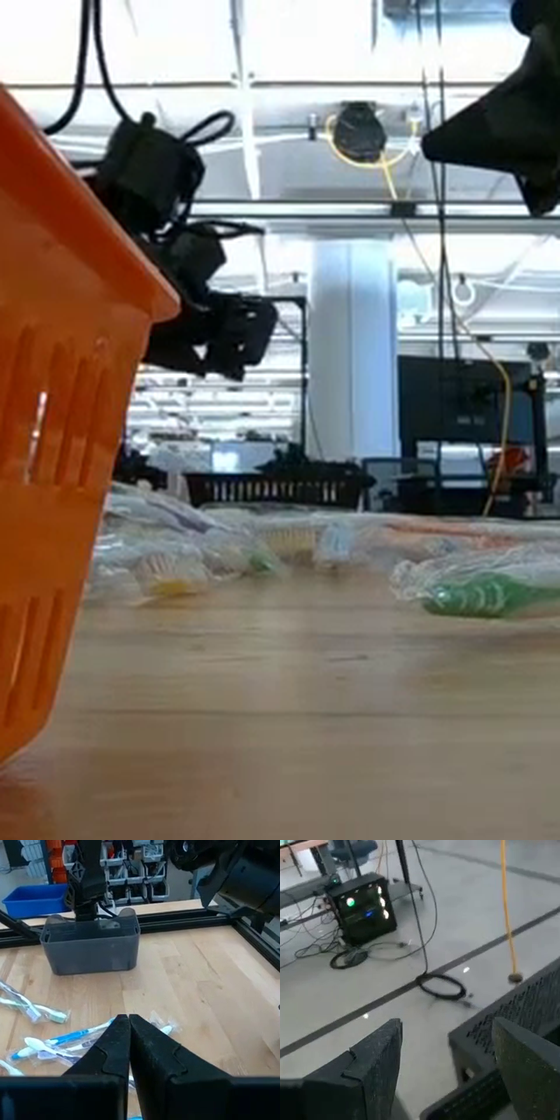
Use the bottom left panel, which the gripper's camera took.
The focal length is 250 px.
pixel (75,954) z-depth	471 mm
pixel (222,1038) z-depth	386 mm
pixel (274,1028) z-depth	405 mm
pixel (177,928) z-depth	654 mm
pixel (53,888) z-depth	2231 mm
